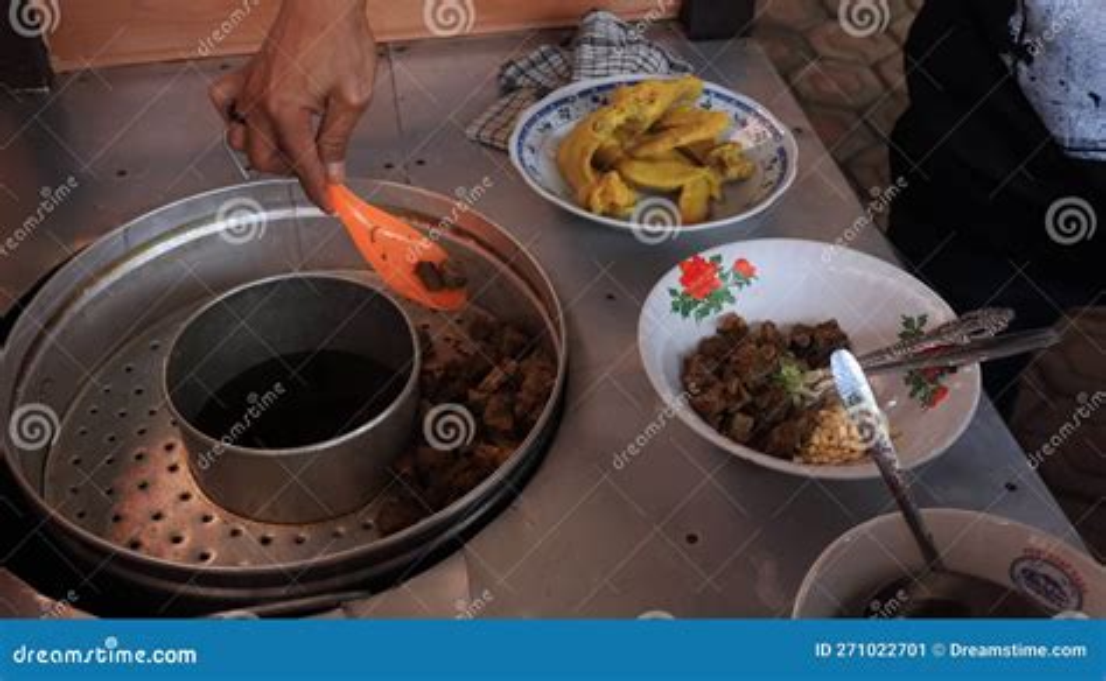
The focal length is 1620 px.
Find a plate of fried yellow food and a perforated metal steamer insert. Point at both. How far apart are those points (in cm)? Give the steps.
Plate of fried yellow food: pixel (654, 152), depth ≈ 121.2 cm
Perforated metal steamer insert: pixel (155, 472), depth ≈ 110.7 cm
Offset across the image ≈ 41.7 cm
Depth offset = 121.2 - 110.7 = 10.5 cm
Total distance = √(offset across the image² + depth offset²) = √(41.7² + 10.5²) = 43.0 cm
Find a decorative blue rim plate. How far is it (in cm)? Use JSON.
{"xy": [719, 99], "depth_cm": 127.2}
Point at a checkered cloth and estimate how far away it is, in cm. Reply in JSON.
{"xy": [570, 66], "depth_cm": 131.4}
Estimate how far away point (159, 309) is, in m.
1.215
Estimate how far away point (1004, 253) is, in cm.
127.8
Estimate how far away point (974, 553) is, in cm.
94.2
